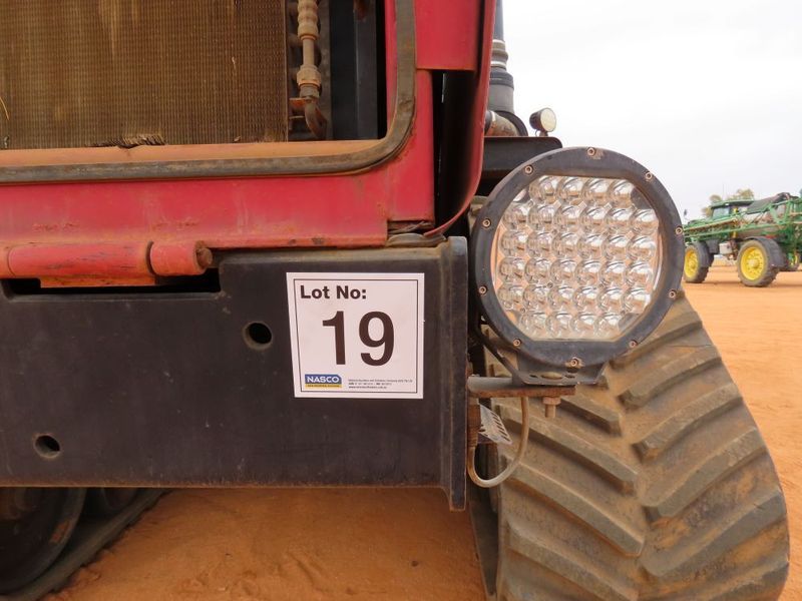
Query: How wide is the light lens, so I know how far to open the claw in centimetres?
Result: 17.8 centimetres.
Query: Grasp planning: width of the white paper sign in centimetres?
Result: 14.2 centimetres.
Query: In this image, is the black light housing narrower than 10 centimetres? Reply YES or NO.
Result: NO.
